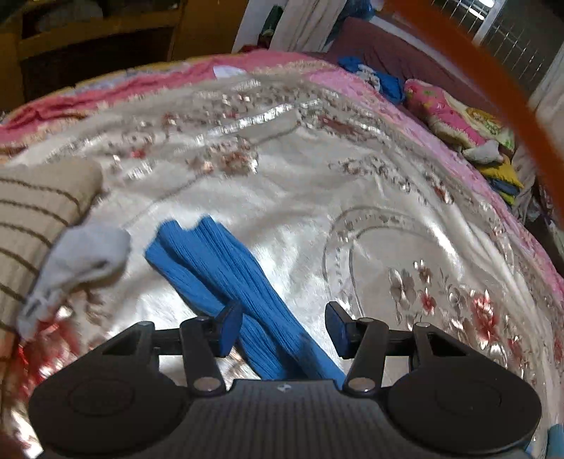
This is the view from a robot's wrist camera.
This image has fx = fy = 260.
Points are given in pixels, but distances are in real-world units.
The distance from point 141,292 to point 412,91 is 65.8 in.
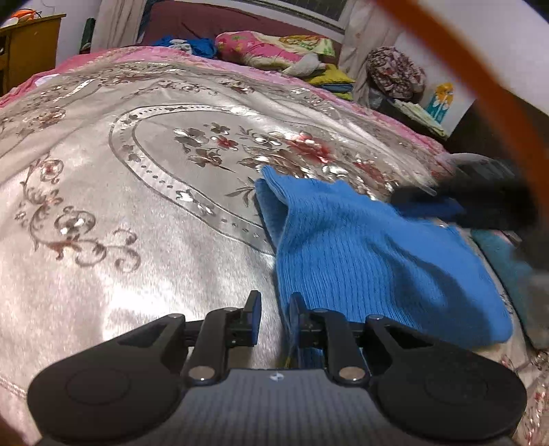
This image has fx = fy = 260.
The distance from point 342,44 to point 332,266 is 82.0 in.
